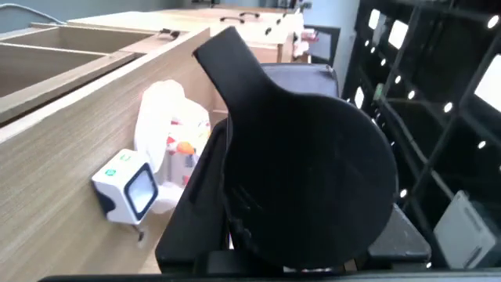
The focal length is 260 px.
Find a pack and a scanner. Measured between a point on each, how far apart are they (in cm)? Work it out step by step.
Pack: pixel (185, 135), depth ~ 58.4 cm
Scanner: pixel (125, 188), depth ~ 44.3 cm
Offset across the image ~ 11.8 cm
Depth offset = 58.4 - 44.3 = 14.1 cm
Distance = sqrt(offset across the image**2 + depth offset**2) = sqrt(11.8**2 + 14.1**2) = 18.4 cm
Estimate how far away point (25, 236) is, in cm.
33.1
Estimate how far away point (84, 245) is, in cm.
44.8
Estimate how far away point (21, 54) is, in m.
0.73
